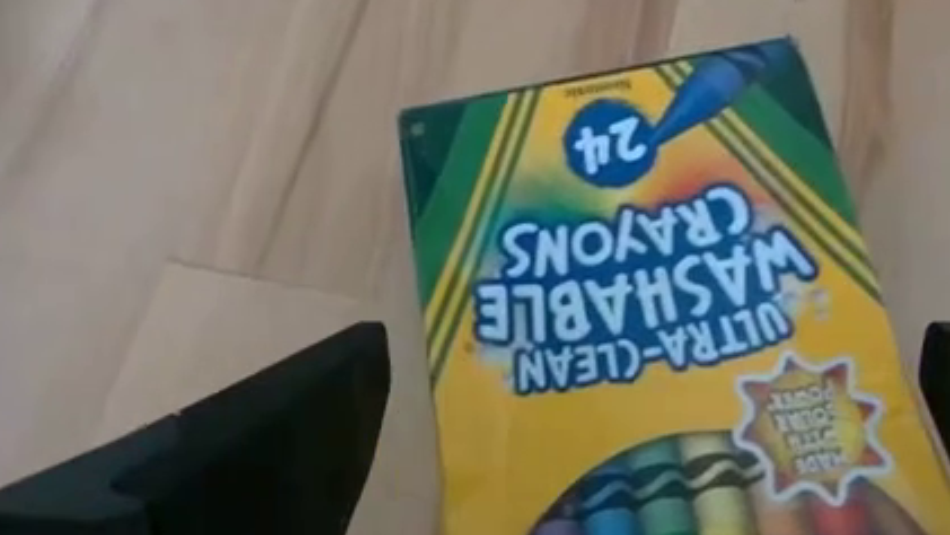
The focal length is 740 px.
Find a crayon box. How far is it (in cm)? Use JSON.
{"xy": [698, 481], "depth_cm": 10.2}
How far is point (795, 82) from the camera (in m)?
0.124
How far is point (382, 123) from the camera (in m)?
0.158
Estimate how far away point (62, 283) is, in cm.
14.9
